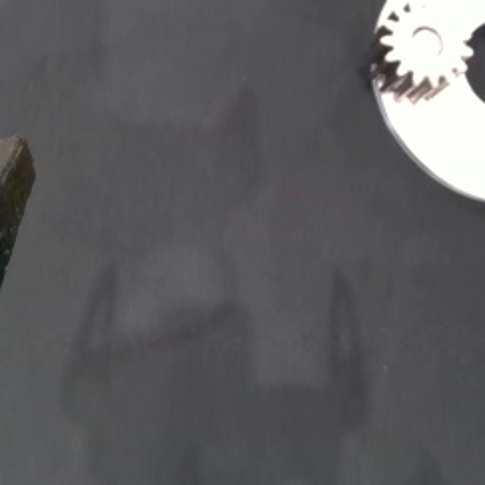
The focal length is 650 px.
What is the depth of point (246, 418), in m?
0.286
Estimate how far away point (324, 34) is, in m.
0.322
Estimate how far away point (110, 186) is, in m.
0.298
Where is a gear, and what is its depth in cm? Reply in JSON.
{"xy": [422, 52], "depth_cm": 29.2}
